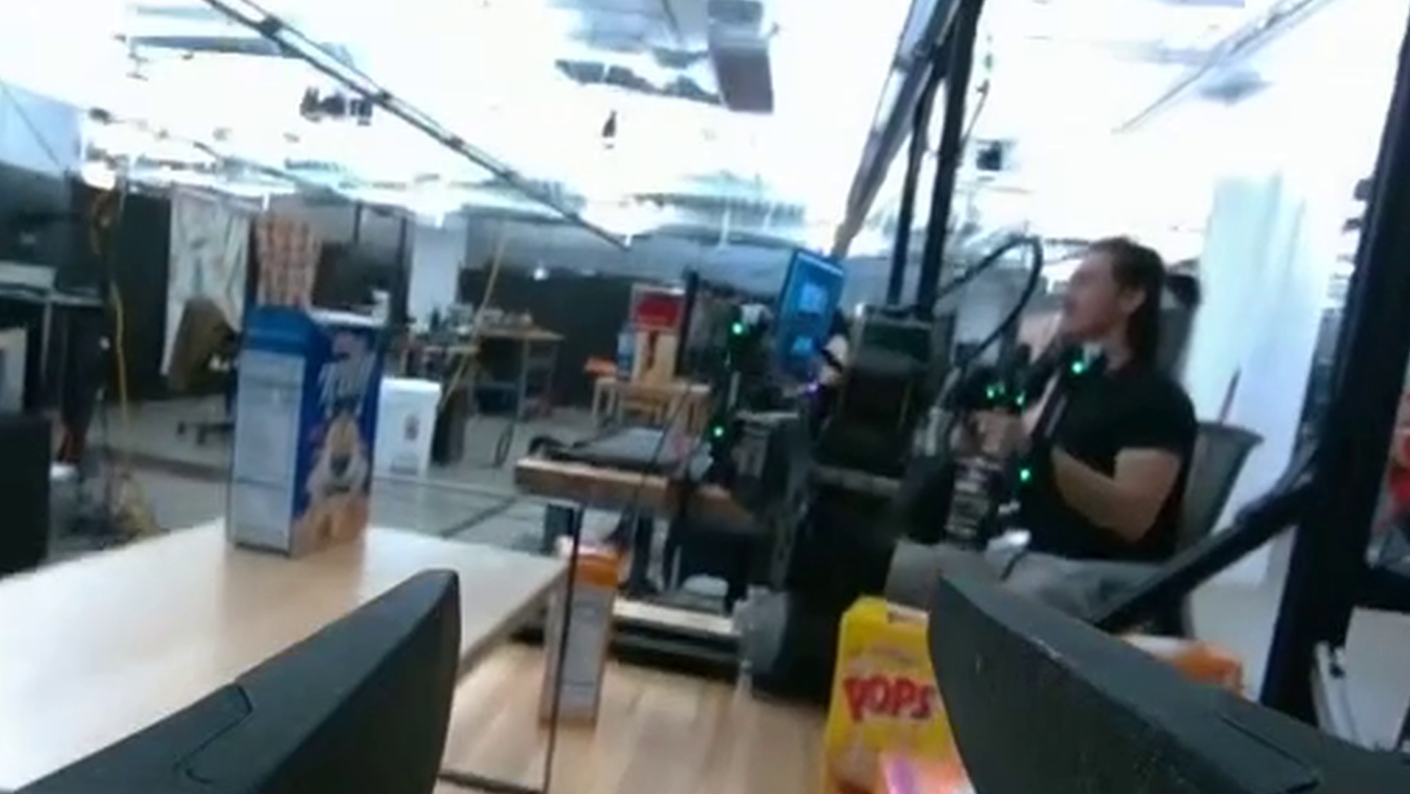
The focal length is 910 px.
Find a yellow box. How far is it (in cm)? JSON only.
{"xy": [888, 719], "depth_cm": 57.4}
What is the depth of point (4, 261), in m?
3.676
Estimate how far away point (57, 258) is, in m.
3.813
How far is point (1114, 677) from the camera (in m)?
0.076
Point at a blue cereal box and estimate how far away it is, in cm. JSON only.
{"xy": [311, 350], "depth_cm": 44.6}
